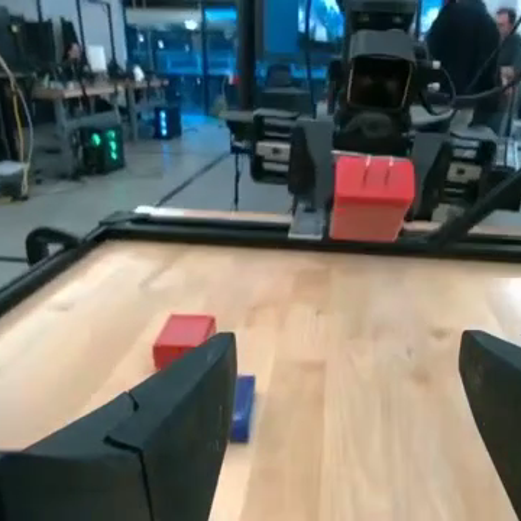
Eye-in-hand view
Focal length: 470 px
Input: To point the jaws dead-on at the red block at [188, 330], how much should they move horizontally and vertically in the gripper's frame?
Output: left 117 mm, down 148 mm
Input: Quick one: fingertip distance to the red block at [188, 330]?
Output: 345 mm
